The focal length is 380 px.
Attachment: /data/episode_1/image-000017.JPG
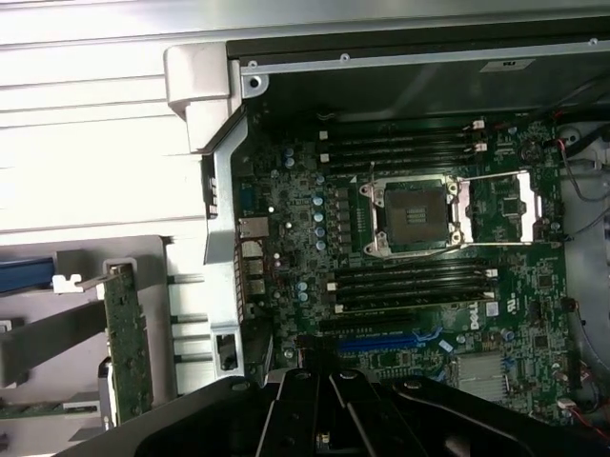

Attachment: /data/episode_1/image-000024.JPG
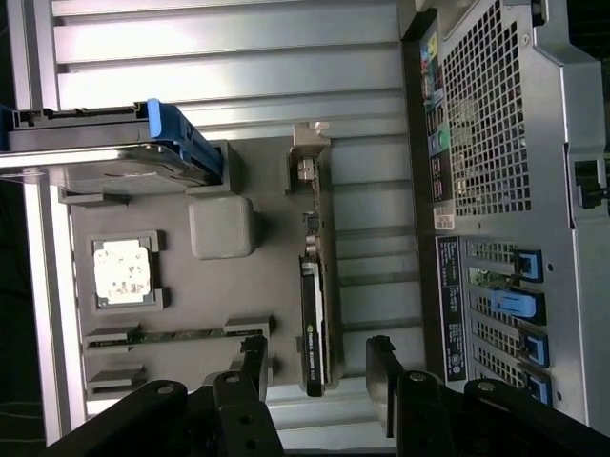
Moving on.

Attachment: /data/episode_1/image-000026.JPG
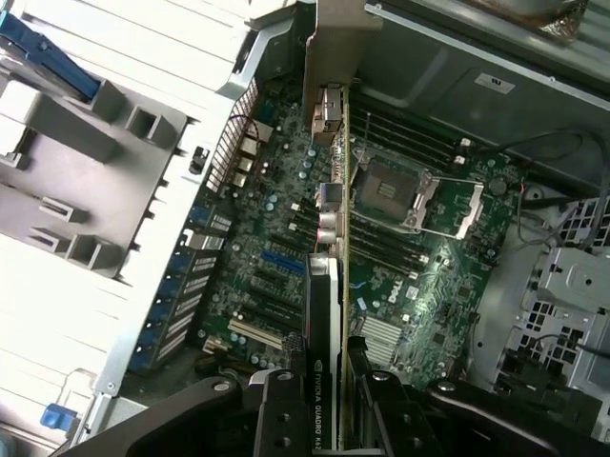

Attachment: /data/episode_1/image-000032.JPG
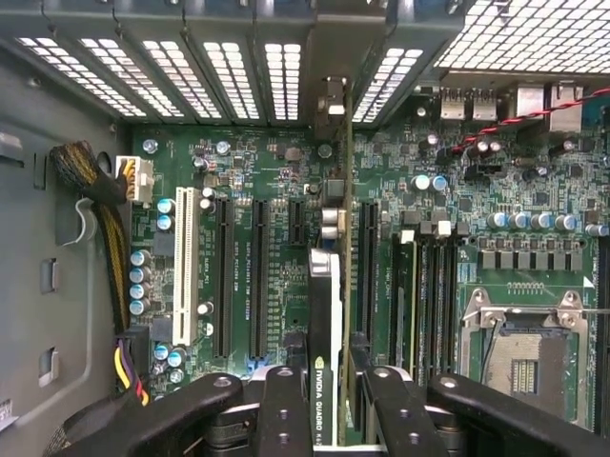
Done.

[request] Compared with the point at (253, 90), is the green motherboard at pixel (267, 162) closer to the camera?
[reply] No
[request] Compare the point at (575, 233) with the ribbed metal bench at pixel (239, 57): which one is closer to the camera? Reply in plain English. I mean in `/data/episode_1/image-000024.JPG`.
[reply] Measured from the camera, the closer of the point at (575, 233) and the ribbed metal bench at pixel (239, 57) is the point at (575, 233).
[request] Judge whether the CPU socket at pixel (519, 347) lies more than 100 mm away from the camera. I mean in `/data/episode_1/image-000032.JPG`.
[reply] Yes
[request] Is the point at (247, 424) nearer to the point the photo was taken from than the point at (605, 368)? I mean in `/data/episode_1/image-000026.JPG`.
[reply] Yes
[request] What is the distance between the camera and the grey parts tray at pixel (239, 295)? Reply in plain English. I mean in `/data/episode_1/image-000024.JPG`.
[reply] From where the picture was taken, the grey parts tray at pixel (239, 295) is about 316 mm away.
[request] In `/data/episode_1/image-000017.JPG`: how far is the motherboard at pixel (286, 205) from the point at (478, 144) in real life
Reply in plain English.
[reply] A string stretched from the point at (478, 144) to the motherboard at pixel (286, 205) would measure 185 mm.
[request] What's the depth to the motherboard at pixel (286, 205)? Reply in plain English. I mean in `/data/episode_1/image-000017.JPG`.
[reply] The distance between the lens and the motherboard at pixel (286, 205) is 352 mm.
